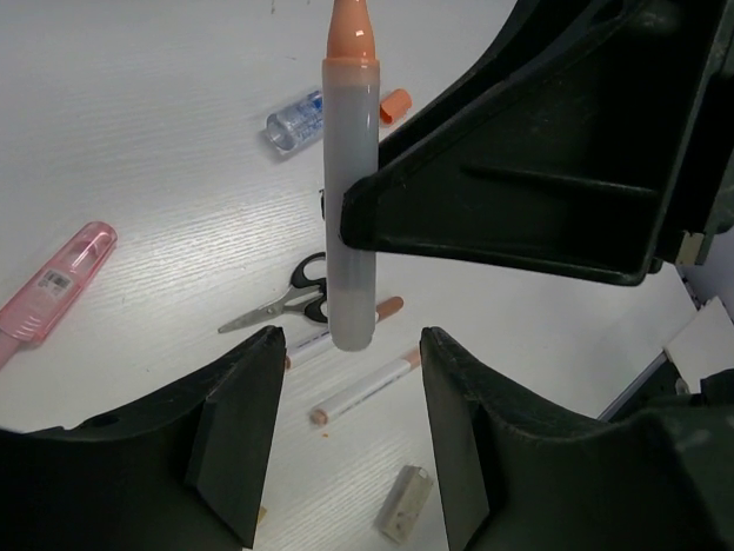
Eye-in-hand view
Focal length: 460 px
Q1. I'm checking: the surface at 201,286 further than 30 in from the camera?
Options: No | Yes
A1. No

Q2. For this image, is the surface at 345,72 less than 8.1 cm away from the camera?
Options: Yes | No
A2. No

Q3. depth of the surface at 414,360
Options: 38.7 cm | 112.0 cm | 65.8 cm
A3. 38.7 cm

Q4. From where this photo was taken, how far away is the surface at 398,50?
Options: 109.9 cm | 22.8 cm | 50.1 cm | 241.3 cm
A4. 50.1 cm

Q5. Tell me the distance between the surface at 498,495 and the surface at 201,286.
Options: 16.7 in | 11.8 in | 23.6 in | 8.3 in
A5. 11.8 in

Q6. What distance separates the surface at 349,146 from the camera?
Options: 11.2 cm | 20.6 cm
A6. 11.2 cm

